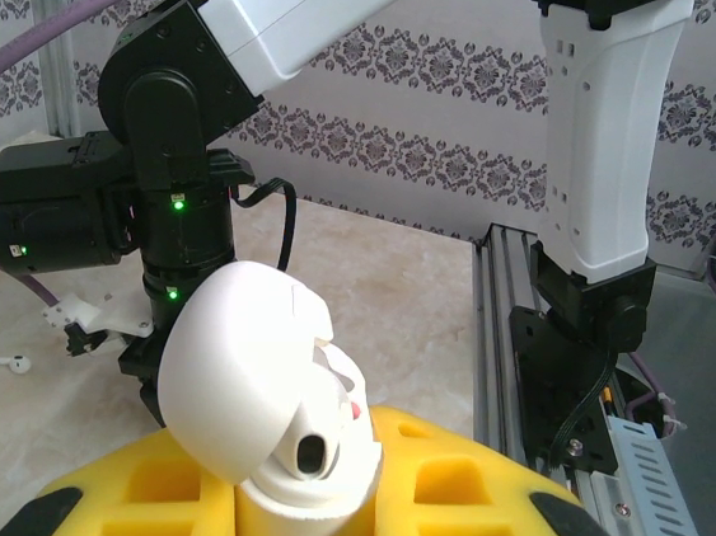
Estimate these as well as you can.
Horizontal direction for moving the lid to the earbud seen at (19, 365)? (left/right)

Left

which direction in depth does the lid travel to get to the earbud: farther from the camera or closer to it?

Farther

